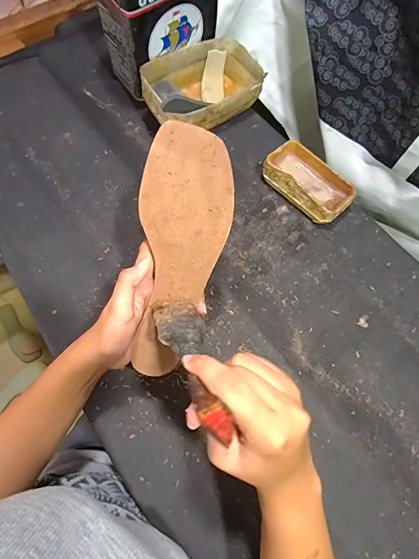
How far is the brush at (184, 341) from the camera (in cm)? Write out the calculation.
Edges: (181, 303), (223, 444)
Physical span across the view ≈ 11.0 cm
Span in the image = √((223 - 181)² + (444 - 303)²) = 147 px
Focal length ≈ 360 px
Distance from the camera = focal length · physical span / span in the image = 360 · 11.0 / 147 = 26.9 cm
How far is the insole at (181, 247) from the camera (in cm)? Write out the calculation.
Edges: (177, 120), (160, 376)
Physical span across the view ≈ 24.3 cm
Span in the image = √((177 - 160)² + (376 - 120)²) = 257 px
Distance from the camera = focal length · physical span / span in the image = 360 · 24.3 / 257 = 34.0 cm
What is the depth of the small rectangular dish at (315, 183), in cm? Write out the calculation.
Edges: (271, 152), (342, 212)
Physical span across the view ≈ 13.7 cm
Span in the image = √((342 - 271)² + (212 - 152)²) = 93 px
Distance from the camera = focal length · physical span / span in the image = 360 · 13.7 / 93 = 53.0 cm
